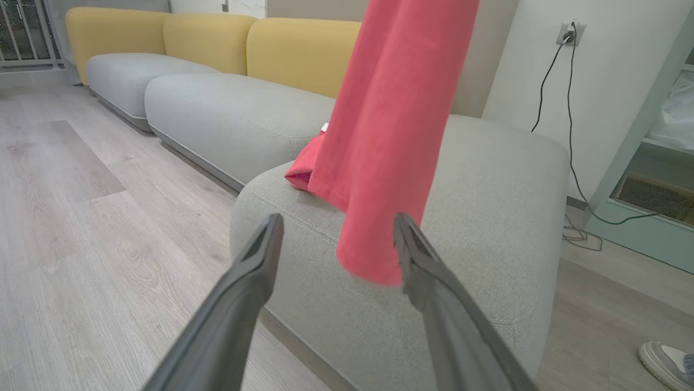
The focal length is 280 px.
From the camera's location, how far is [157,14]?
7.445 ft

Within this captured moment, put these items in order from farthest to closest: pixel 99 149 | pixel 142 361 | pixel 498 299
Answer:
1. pixel 99 149
2. pixel 142 361
3. pixel 498 299

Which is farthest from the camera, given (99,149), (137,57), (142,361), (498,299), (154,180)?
(137,57)

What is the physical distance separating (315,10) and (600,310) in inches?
76.62

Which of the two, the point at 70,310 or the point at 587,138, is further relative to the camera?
the point at 587,138

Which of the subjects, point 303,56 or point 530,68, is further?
point 303,56

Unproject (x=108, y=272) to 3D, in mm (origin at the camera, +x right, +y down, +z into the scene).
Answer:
(-645, 210, 736)

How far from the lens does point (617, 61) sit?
3.473 feet

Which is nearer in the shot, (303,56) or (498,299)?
(498,299)

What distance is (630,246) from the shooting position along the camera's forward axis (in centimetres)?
109.4

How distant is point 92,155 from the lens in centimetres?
131.4

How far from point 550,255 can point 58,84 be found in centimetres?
387.6

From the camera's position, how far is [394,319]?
1.239ft

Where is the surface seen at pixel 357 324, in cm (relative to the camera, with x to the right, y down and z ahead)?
(1.5, 18.7, 41.2)

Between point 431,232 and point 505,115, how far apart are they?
125.4cm

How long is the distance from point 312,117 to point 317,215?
1.843 feet

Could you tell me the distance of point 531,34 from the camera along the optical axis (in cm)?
121.3

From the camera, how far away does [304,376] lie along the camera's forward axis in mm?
573

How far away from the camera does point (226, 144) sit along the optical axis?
1.002 meters

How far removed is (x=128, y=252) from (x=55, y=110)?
1904 millimetres

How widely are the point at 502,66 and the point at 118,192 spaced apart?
1.773 meters

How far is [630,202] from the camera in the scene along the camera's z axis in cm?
104.7

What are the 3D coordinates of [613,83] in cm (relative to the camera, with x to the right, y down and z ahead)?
(109.2, -45.7, 109.0)
